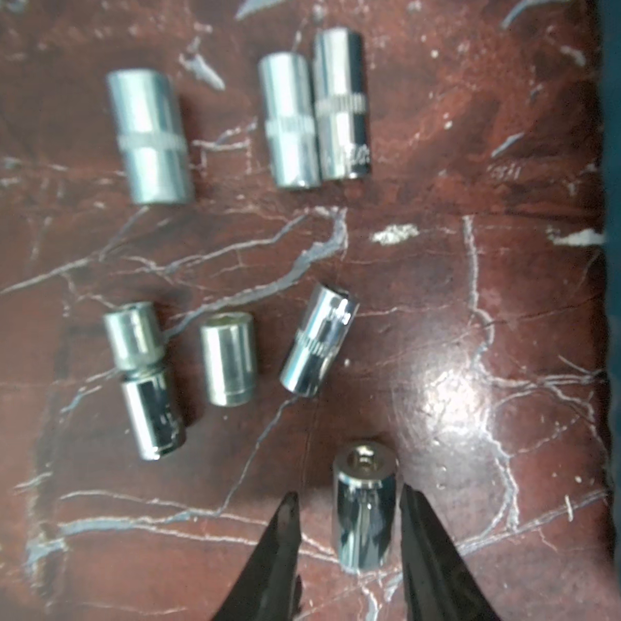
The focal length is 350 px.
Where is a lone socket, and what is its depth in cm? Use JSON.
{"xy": [365, 517], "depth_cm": 8.7}
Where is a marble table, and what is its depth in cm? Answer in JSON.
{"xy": [448, 323], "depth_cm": 9.5}
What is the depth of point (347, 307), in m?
0.08
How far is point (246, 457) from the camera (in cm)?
10.2
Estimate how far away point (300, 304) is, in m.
0.09
